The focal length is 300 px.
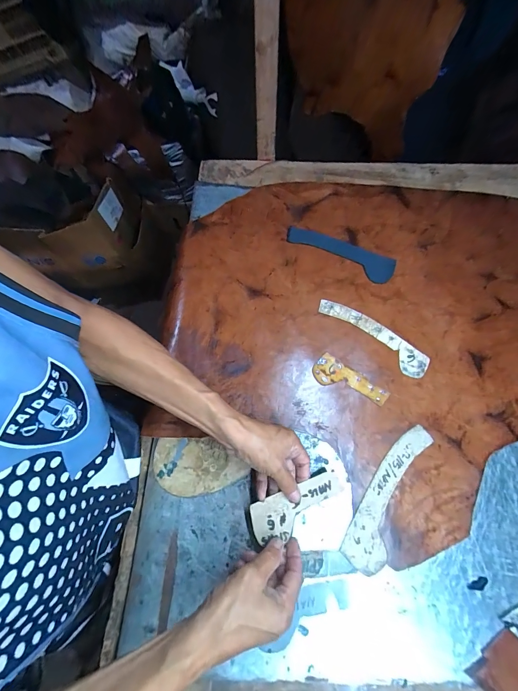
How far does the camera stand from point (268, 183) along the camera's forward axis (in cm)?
62.5

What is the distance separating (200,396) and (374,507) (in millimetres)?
285

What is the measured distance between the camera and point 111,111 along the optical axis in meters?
1.190

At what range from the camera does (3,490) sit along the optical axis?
208 millimetres

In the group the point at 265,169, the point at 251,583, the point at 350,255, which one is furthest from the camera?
the point at 265,169

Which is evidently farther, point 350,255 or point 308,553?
point 350,255

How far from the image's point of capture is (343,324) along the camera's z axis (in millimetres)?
505

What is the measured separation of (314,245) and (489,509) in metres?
0.491

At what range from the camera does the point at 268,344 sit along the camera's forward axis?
48.8 cm

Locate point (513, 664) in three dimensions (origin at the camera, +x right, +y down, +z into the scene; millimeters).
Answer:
(301, 377, 349)

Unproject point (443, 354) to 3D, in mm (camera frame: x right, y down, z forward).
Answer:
(304, 14, 487)

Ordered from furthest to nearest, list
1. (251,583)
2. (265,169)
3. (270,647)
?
(265,169), (270,647), (251,583)

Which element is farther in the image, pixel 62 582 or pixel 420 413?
pixel 420 413

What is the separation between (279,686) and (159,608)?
162 mm

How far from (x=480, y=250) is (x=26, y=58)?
5.899 feet

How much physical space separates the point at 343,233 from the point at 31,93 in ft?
5.215

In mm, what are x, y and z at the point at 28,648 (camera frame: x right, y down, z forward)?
(-187, 246, 239)

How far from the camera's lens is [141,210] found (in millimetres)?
1437

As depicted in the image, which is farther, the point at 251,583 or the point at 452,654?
the point at 452,654

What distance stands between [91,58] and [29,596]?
5.692 feet

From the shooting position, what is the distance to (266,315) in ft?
1.675

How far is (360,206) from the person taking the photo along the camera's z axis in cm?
59.3

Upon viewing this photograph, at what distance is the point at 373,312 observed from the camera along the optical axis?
51.0 centimetres
